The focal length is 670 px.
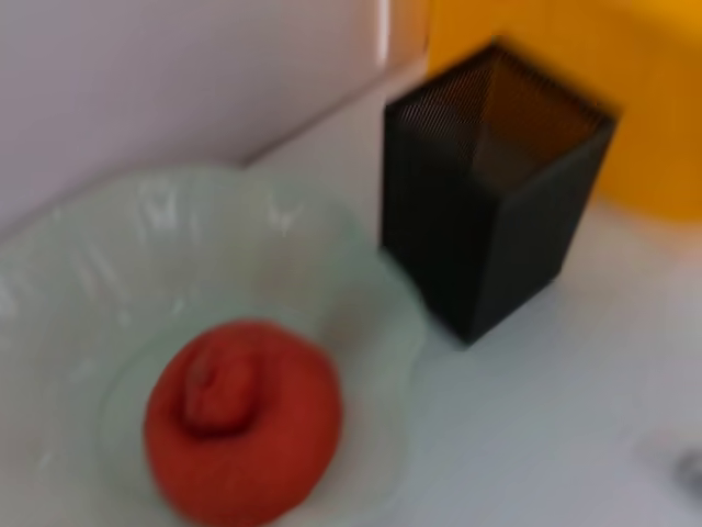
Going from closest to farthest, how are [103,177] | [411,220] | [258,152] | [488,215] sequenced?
1. [488,215]
2. [411,220]
3. [103,177]
4. [258,152]

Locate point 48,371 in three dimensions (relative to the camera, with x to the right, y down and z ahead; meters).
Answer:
(-0.143, 0.051, 0.326)

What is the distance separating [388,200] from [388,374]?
8.7 centimetres

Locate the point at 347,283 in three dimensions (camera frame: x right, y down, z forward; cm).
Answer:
(0.2, 0.8, 32.2)

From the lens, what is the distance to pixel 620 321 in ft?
1.166

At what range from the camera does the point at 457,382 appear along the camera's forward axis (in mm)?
336

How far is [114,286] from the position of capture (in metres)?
0.340

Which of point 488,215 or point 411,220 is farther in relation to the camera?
point 411,220

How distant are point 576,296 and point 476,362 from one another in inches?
2.78

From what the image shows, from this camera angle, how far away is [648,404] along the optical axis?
327 millimetres

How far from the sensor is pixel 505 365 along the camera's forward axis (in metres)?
0.341

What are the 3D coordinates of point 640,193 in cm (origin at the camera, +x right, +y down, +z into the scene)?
(16.0, -3.9, 36.4)

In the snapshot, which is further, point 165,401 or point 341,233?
point 341,233

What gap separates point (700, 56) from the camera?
0.288 metres

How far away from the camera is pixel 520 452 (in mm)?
313

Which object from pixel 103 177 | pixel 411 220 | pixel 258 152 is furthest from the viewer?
pixel 258 152

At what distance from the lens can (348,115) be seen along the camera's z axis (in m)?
0.461

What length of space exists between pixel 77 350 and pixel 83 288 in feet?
0.103

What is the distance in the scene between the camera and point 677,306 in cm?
36.0

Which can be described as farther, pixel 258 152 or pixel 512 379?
pixel 258 152

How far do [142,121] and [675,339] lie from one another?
30.4 centimetres

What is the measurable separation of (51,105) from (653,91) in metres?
0.287

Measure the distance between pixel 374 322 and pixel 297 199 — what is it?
7.9cm
